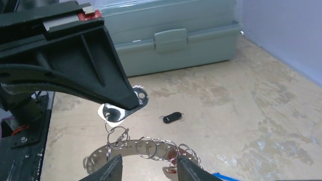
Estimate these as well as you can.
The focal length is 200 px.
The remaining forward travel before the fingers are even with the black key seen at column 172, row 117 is 25 centimetres.
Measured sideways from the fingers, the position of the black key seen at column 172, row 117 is 5 centimetres to the right.
